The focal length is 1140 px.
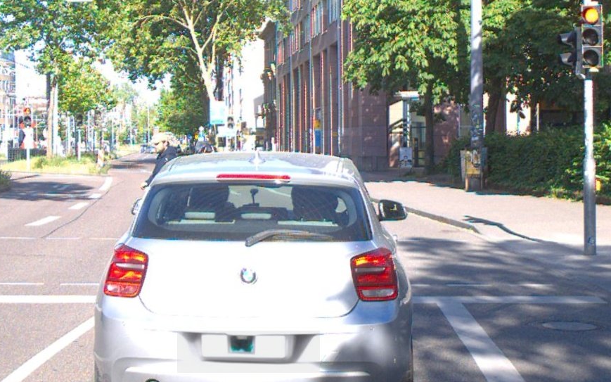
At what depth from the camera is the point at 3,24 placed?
2414 inches

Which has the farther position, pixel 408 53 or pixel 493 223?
pixel 408 53

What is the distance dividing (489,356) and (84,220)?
50.6 ft

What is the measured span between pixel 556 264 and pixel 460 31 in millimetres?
22554

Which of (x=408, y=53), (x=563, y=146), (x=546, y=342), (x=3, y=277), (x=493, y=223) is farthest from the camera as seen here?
(x=408, y=53)

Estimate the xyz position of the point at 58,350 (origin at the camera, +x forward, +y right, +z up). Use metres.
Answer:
(8.14, -1.77, -1.09)

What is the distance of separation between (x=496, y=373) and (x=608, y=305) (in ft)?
12.8

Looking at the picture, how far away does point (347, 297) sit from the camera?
19.0ft

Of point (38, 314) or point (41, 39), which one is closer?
point (38, 314)

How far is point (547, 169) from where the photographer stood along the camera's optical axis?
99.6ft

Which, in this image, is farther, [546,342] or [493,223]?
[493,223]

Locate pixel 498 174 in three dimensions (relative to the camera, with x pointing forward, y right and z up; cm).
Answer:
(3425, 578, 49)

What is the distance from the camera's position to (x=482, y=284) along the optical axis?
12.5m

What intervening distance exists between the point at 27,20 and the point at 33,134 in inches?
272

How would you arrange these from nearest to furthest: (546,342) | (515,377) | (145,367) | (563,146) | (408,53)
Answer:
(145,367), (515,377), (546,342), (563,146), (408,53)

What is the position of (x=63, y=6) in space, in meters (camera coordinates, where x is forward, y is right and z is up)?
(60.13, -12.92, 9.38)

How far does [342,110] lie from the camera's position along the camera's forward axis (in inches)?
2624

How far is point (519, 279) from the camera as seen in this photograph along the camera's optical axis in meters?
13.1

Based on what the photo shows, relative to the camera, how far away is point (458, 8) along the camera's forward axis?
130 ft

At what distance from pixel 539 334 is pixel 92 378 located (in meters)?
3.71

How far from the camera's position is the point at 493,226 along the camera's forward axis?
20.4m

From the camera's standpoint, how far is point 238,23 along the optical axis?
77843 mm

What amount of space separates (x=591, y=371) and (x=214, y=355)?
9.82ft
